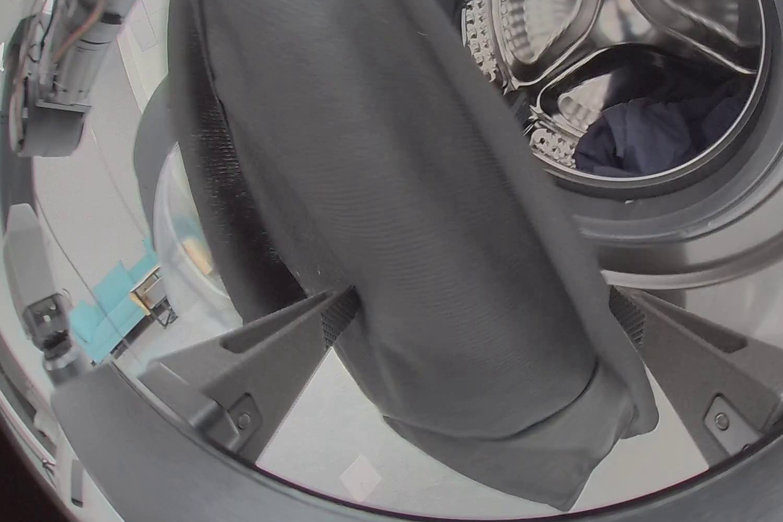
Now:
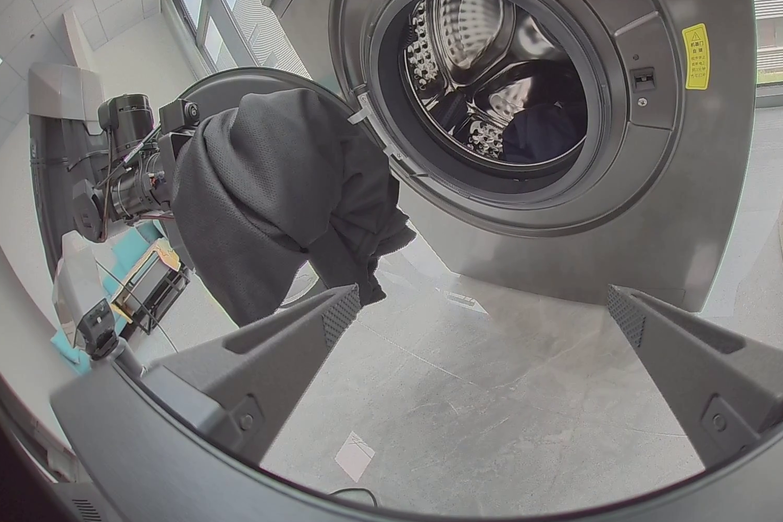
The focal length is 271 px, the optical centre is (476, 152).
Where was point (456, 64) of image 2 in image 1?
[516, 58]
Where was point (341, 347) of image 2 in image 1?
[355, 390]
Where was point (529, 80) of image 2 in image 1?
[608, 77]
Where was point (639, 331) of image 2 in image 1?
on the gripper
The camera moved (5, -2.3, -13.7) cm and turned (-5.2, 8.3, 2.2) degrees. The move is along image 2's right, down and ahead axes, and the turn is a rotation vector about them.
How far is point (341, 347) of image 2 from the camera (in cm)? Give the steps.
In image 1: (355, 390)
Lens distortion: too large to triangulate
Depth ≈ 61.8 cm
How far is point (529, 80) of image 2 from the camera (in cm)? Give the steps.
In image 1: (608, 77)
Lens distortion: too large to triangulate
Depth ≈ 58.2 cm
